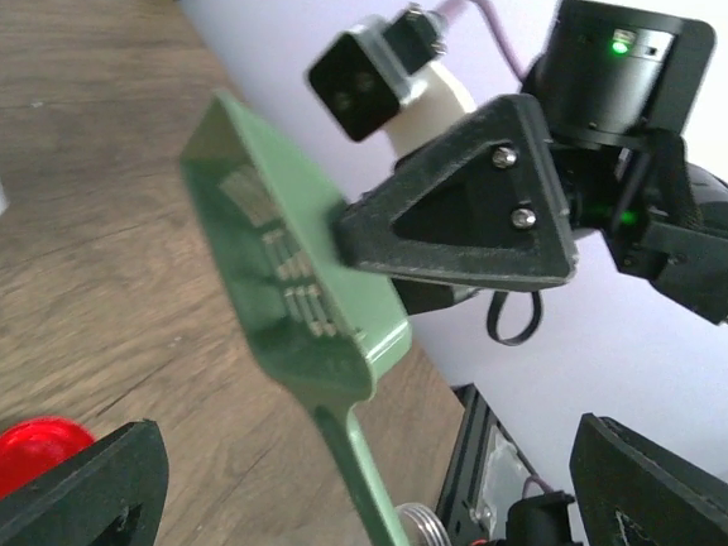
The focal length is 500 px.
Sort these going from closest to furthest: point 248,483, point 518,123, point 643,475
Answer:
point 643,475
point 518,123
point 248,483

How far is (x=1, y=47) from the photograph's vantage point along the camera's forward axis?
1.314 ft

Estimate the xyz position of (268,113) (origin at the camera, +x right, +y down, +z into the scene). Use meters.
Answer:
(-0.140, -0.234, 0.721)

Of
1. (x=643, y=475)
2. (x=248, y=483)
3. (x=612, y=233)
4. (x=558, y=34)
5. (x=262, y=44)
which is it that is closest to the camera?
(x=643, y=475)

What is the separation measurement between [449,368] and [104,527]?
2.375 feet

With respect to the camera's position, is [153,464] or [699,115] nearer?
[153,464]

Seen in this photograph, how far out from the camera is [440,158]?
15.5 centimetres

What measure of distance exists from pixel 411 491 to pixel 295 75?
55.5 centimetres

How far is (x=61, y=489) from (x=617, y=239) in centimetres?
25.9

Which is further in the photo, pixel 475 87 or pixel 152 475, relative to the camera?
pixel 475 87

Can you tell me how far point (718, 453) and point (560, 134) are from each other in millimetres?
671

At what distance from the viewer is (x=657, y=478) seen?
6.6 centimetres

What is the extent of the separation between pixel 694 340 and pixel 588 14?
1.890ft

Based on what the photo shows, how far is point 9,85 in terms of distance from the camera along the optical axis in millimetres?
388

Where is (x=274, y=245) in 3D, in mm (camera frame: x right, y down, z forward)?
(-35, -11, 196)

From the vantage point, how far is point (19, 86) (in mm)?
395

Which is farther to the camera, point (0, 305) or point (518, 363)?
point (518, 363)

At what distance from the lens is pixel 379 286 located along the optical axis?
147mm

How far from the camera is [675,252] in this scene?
0.235 metres

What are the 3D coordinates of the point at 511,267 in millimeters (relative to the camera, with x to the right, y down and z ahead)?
(47, -2, 159)

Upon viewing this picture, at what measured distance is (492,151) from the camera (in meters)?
0.163

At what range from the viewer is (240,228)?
0.651 ft

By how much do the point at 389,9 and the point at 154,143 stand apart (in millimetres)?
346
